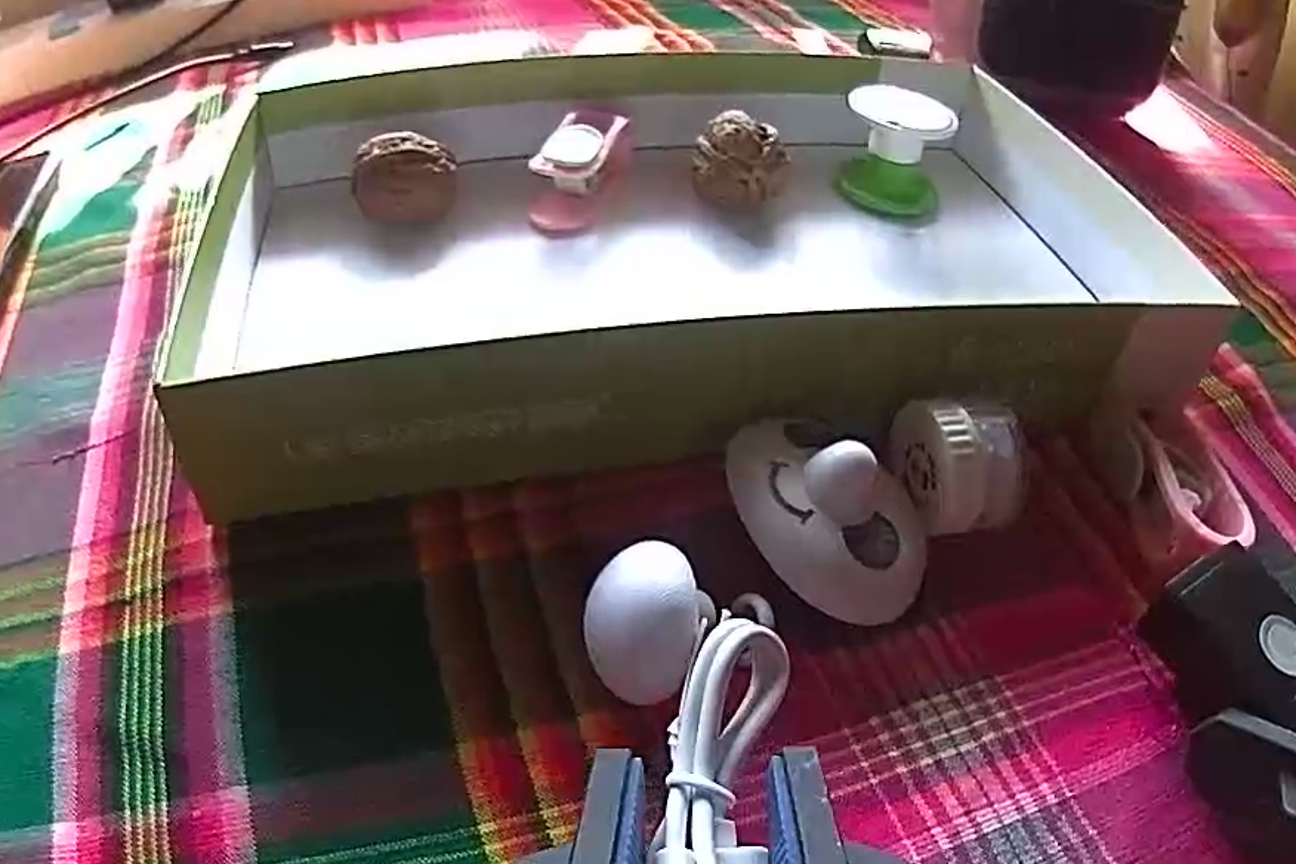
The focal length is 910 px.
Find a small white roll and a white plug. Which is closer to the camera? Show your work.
Small white roll: pixel (956, 465), depth ≈ 16.2 cm
White plug: pixel (645, 628), depth ≈ 13.7 cm
Depths: 13.7 < 16.2
Closer: white plug
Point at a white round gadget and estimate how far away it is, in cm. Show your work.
Location: (823, 524)
Edge pixels: (752, 424), (905, 613)
Span in pixels = √((905 − 752)² + (613 − 424)²) = 243 px
Physical span ≈ 4.4 cm
Depth = focal length × physical span ÷ span in pixels = 910 × 4.4 ÷ 243 = 16.5 cm
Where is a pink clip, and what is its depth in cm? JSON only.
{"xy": [579, 169], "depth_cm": 22.5}
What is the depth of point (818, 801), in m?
0.10
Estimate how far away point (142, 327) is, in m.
0.20
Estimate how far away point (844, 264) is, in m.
0.24
